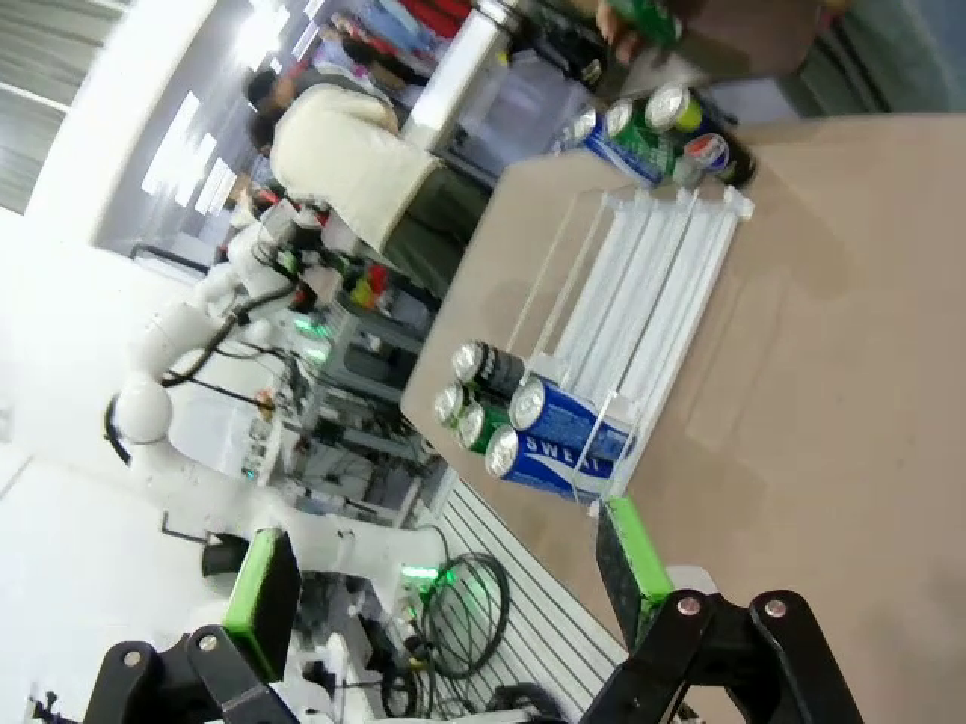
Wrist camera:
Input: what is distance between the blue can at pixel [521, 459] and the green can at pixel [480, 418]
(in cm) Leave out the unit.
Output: 9.0
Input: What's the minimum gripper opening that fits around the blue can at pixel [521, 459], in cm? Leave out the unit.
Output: 4.9
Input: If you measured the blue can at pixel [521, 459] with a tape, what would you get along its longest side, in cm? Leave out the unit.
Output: 13.3
